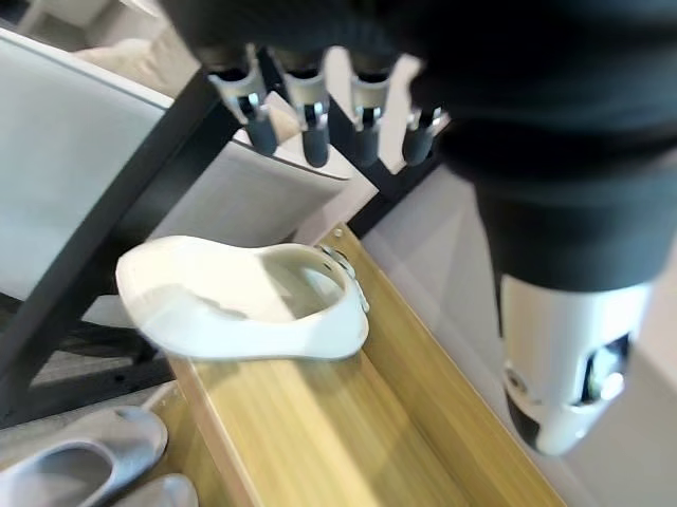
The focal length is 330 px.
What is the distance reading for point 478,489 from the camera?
36.6 cm

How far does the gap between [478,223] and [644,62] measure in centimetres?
47.5

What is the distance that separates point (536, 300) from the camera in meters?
0.074

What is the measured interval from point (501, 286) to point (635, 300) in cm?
2.5

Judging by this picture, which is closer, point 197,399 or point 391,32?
point 391,32

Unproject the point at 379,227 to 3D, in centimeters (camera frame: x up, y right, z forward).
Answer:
(8.2, 6.1, 59.1)

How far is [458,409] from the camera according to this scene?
0.385 meters

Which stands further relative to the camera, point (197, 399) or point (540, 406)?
point (197, 399)

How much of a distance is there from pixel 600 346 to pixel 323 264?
28.3cm

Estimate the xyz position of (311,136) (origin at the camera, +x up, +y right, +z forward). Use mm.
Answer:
(70, -17, 169)

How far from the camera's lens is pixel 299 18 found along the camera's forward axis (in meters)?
0.069

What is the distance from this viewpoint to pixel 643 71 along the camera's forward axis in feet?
0.147

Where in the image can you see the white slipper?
(238,313)

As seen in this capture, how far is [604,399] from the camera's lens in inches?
3.29

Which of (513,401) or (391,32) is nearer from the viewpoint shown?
(391,32)

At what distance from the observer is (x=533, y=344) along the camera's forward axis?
81mm

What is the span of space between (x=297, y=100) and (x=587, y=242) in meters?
0.128

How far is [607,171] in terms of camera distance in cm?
5.4
